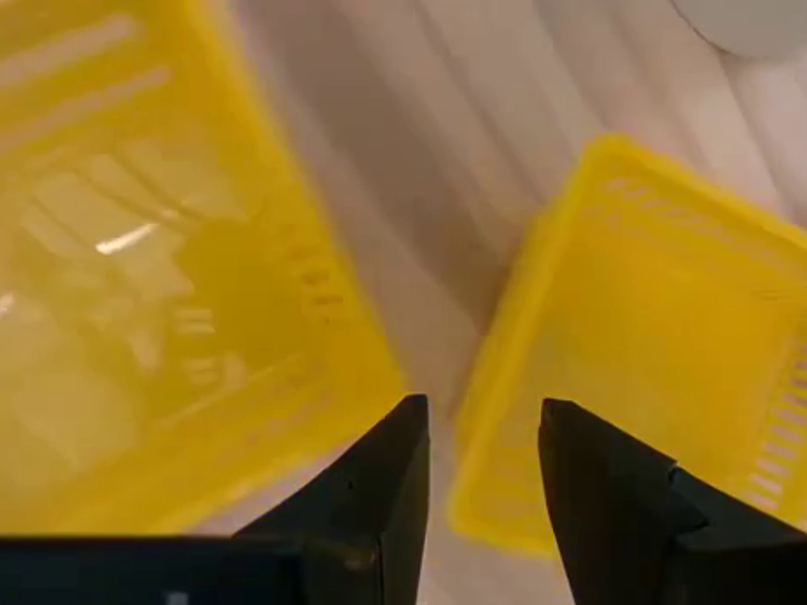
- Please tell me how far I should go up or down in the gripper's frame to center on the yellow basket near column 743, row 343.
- 0.035 m down.
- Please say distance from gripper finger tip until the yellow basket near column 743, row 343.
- Around 0.166 m.
